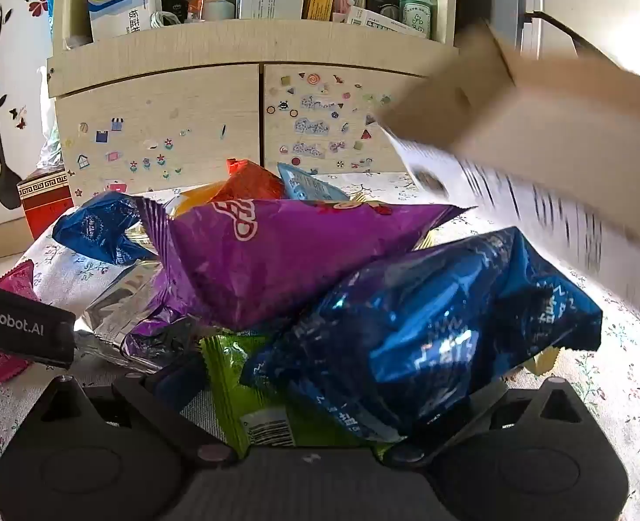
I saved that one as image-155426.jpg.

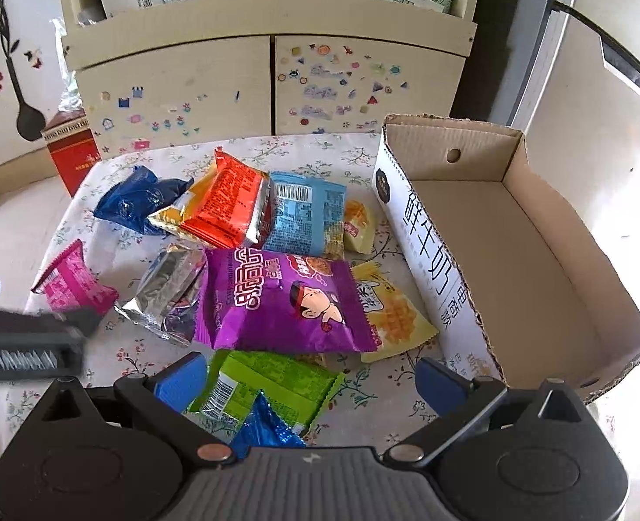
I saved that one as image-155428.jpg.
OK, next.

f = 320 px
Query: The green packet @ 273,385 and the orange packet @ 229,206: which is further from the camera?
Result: orange packet
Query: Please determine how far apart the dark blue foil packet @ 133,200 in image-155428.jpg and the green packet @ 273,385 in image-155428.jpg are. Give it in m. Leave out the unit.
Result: 0.21
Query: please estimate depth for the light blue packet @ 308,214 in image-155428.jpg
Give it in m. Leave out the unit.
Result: 0.26
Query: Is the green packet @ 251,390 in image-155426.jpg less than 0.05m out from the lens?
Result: no
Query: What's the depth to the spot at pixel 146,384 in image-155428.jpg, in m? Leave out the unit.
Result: 0.08
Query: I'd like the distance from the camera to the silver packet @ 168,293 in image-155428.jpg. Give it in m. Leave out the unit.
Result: 0.22
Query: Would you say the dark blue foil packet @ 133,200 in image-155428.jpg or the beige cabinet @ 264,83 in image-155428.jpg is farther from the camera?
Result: beige cabinet
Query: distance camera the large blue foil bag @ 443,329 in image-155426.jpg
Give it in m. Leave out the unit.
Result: 0.06
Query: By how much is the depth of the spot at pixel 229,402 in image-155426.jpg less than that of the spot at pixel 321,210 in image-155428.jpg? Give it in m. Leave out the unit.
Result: 0.17
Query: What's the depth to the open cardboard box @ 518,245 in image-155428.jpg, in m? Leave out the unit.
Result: 0.31
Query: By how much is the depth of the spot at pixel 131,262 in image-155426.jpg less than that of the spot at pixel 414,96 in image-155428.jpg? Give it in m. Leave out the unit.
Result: 0.20
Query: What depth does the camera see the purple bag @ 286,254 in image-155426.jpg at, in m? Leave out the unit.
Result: 0.09
